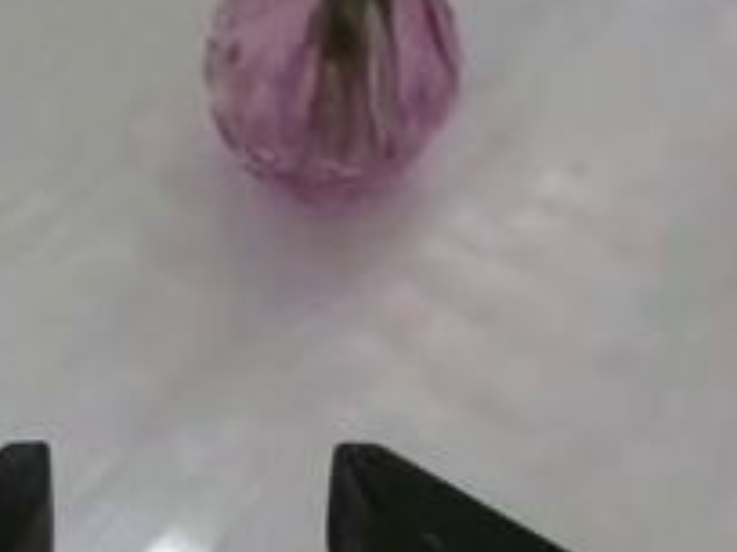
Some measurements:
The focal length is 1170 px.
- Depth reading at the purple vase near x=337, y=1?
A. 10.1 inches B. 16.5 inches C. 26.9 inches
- A
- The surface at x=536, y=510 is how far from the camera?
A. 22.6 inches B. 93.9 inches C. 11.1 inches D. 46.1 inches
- C
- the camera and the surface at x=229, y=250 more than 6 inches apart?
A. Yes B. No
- A
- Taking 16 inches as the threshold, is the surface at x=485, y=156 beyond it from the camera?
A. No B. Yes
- A
